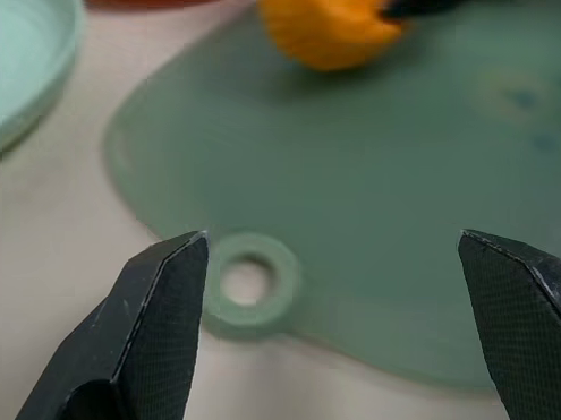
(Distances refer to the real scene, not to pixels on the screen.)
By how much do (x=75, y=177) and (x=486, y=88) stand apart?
0.629ft

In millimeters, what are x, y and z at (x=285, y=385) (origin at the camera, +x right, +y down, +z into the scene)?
(1, 52, 133)

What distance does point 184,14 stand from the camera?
0.255 metres

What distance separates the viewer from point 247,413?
0.128 metres

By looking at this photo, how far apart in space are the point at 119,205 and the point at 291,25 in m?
0.105

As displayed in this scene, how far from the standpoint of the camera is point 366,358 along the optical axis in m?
0.137

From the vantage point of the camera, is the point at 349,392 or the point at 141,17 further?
the point at 141,17

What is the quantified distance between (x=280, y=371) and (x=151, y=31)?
0.642 ft

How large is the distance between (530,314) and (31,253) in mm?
156

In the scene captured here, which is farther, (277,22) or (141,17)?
(141,17)

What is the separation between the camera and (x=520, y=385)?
0.251 ft

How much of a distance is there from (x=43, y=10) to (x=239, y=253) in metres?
0.183

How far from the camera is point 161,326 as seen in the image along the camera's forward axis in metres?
0.073

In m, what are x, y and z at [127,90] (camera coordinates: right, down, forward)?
(-0.073, -0.057, 0.214)

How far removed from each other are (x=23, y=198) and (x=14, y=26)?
11.6 centimetres

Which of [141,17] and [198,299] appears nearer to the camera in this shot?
[198,299]

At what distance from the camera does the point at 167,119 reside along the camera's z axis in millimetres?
200

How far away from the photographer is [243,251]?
0.158 m

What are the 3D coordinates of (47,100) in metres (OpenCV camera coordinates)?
(-0.100, -0.047, 0.193)

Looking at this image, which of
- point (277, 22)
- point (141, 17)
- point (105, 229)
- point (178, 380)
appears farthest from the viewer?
point (141, 17)

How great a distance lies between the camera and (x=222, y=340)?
0.463ft

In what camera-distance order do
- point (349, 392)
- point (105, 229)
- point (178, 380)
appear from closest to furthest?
point (178, 380), point (349, 392), point (105, 229)

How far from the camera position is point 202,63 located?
0.738 ft
